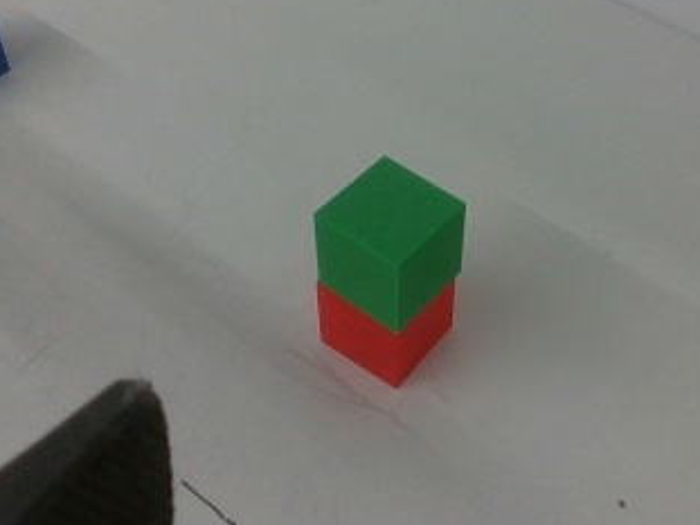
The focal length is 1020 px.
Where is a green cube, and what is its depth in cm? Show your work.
Location: (392, 221)
Endpoints: (347, 300), (428, 183)
Span in the image = √((428 - 347)² + (300 - 183)²) = 142 px
Actual span ≈ 6.8 cm
Depth = focal length × actual span / span in the image = 1020 × 6.8 / 142 = 48.8 cm
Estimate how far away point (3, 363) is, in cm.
51.7
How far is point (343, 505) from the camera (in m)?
0.474
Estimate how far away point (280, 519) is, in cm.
46.8
